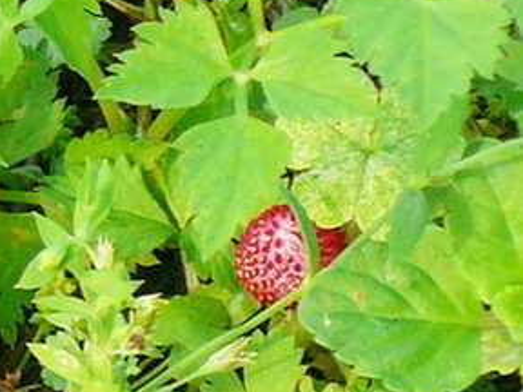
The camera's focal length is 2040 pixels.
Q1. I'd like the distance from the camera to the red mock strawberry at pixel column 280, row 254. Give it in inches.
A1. about 9.4 inches

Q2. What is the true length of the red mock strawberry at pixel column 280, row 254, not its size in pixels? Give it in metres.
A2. about 0.013 metres

